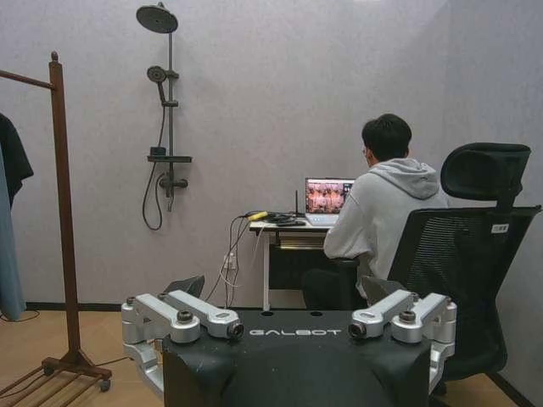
### Quick check: how far is the surface at (x=32, y=242) from the surface at (x=282, y=275)? Answer in a sentence.
The distance from the surface at (x=32, y=242) to the surface at (x=282, y=275) is 1.80 meters.

### How far away from the viewer does the surface at (x=323, y=72) sit? Answer in a sentence.
The range from the camera to the surface at (x=323, y=72) is 2.16 meters.

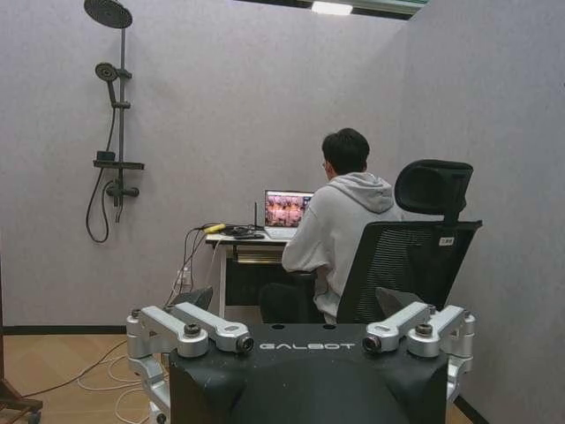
### Quick check: how far is the surface at (x=308, y=262) from the surface at (x=357, y=294)? Answer in a sentence.
The distance from the surface at (x=308, y=262) to the surface at (x=357, y=294) is 0.26 meters.

### How far away from the viewer does the surface at (x=56, y=97) sit? Answer in a sentence.
The range from the camera to the surface at (x=56, y=97) is 2.07 meters.

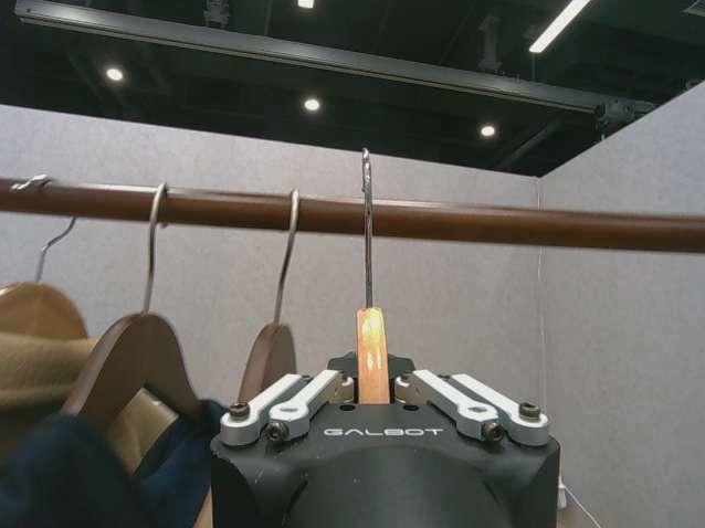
### Quick check: how far is the surface at (x=64, y=479) from the surface at (x=87, y=386)? Answer in a sentence.
The distance from the surface at (x=64, y=479) to the surface at (x=87, y=386) is 0.05 meters.

### How far away from the viewer does the surface at (x=98, y=392) sit? Answer in a sentence.
The range from the camera to the surface at (x=98, y=392) is 0.22 meters.

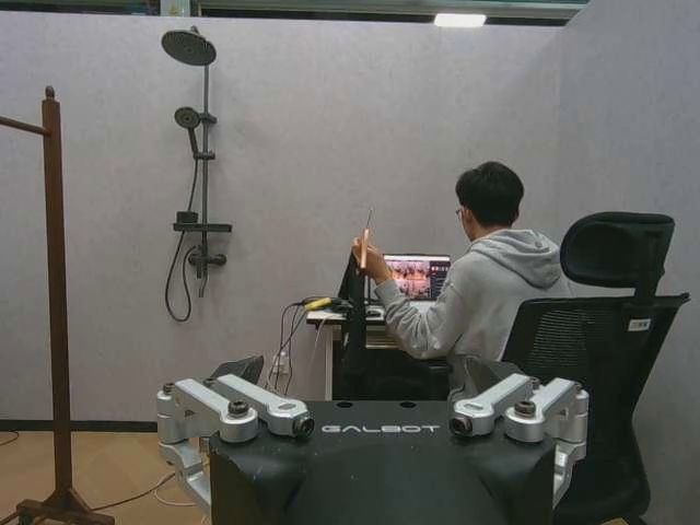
### Quick check: how far is the surface at (x=398, y=199) from the surface at (x=652, y=445)? Answer in a sentence.
The distance from the surface at (x=398, y=199) to the surface at (x=652, y=445) is 1.45 meters.

### How far away from the viewer does the surface at (x=242, y=126) sit? Answer in a sentence.
The range from the camera to the surface at (x=242, y=126) is 2.18 meters.

